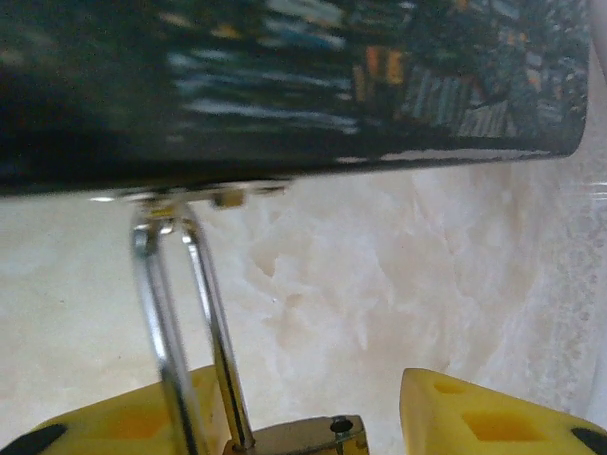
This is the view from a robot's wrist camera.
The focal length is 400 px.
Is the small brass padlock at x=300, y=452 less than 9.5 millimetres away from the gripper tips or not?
no

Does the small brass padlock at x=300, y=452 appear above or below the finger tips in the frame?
below

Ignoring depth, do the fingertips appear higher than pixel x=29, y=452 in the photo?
yes

